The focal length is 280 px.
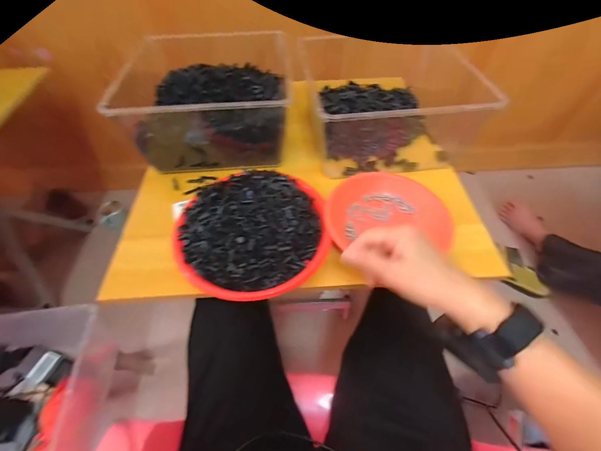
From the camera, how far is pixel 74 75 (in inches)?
34.55

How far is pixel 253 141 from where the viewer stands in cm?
52.1

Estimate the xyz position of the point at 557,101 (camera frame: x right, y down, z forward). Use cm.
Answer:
(96.8, -46.6, 106.0)

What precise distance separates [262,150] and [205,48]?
928 mm

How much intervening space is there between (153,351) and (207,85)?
73.5 centimetres

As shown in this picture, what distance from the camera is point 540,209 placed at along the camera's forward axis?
3.812ft

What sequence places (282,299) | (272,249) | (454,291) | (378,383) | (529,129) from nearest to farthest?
(454,291) < (272,249) < (378,383) < (282,299) < (529,129)

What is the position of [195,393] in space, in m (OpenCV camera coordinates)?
(-0.142, 0.228, 0.381)

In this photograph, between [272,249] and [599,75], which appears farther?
[599,75]

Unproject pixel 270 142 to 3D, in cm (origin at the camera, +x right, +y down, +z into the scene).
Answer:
(-5.6, -15.6, 52.7)

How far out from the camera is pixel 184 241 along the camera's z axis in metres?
0.413

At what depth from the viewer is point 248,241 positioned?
1.338 feet

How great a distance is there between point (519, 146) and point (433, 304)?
1.303 meters

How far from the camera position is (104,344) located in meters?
0.582

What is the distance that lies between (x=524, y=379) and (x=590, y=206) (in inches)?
53.65

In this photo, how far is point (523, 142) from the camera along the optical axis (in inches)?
46.27

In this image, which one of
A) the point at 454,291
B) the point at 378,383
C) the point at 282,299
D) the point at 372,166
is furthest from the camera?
the point at 282,299

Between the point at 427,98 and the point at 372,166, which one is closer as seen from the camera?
the point at 372,166

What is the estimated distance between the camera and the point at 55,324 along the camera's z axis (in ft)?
1.905

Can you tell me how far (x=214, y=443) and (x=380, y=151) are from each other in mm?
552

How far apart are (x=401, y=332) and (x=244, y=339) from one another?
0.265 metres

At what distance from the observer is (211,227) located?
1.416 feet

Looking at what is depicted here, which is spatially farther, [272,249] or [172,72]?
[172,72]
